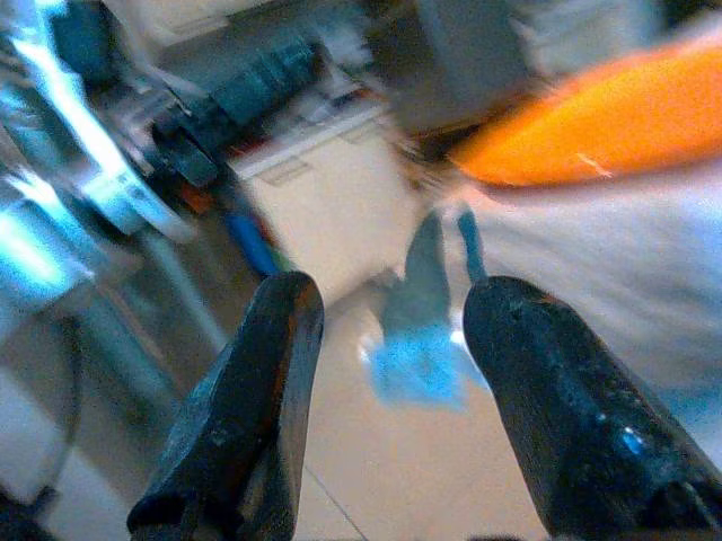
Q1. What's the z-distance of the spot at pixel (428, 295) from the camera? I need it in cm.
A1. 35.6 cm

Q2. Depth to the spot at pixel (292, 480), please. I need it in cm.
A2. 7.1 cm

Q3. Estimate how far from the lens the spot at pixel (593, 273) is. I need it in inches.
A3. 9.0 in

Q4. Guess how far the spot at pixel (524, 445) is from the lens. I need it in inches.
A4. 3.0 in

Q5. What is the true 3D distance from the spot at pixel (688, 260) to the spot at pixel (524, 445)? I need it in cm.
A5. 15.7 cm

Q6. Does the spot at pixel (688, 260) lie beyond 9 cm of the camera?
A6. yep

